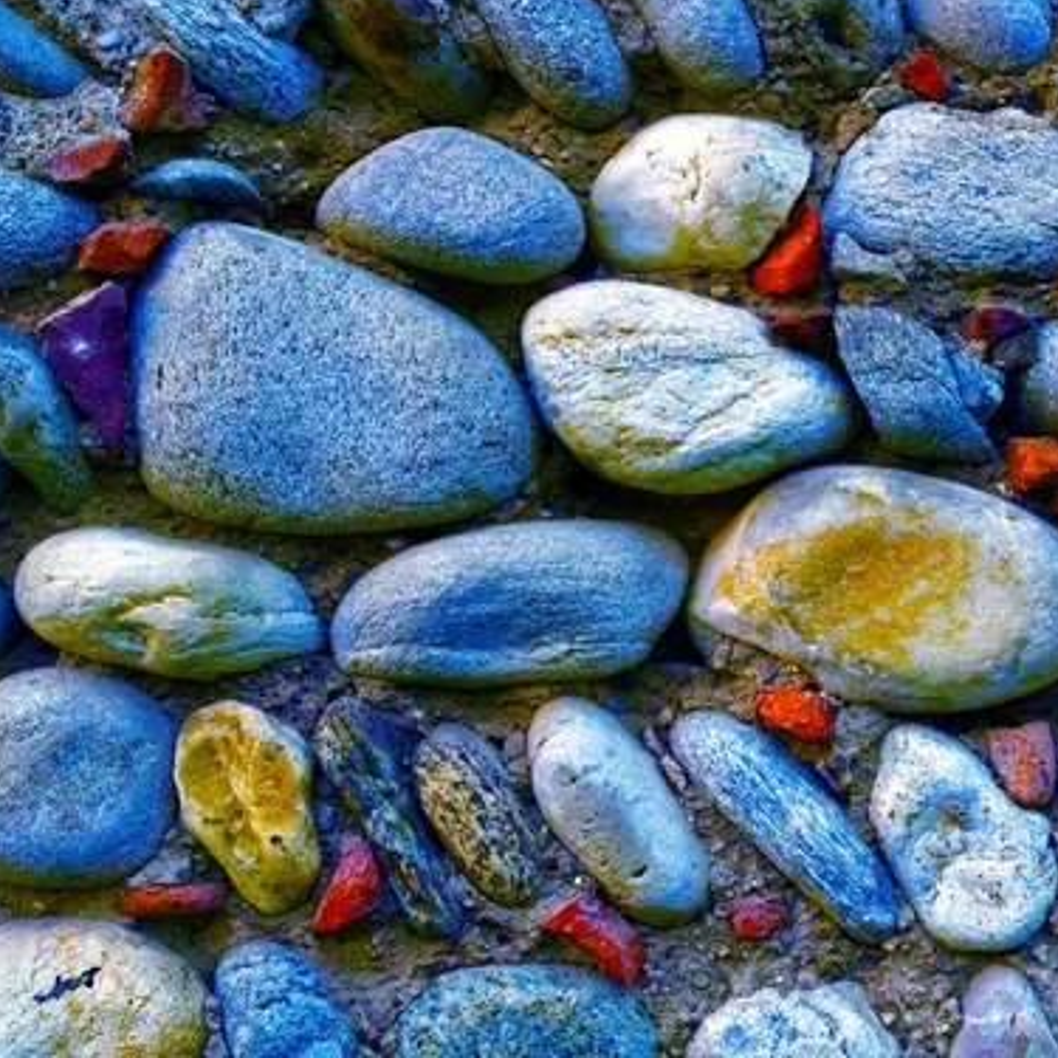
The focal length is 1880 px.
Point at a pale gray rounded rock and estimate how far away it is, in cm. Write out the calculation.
Location: (317, 393)
Edges: (134, 334), (534, 464)
Apparent size = sqrt((534 - 134)^2 + (464 - 334)^2) = 421 px
True size: about 19.6 cm
Depth = focal length * true size / apparent size = 1880 * 19.6 / 421 = 87.5 cm
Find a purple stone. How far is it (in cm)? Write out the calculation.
Location: (91, 356)
Edges: (83, 294), (111, 447)
Apparent size = sqrt((111 - 83)^2 + (447 - 294)^2) = 156 px
True size: about 7.2 cm
Depth = focal length * true size / apparent size = 1880 * 7.2 / 156 = 86.8 cm
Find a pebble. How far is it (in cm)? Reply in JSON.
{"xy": [901, 591], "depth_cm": 86.3}
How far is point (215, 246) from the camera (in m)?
0.89
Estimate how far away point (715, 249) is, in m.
0.91
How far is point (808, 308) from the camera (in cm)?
89.9
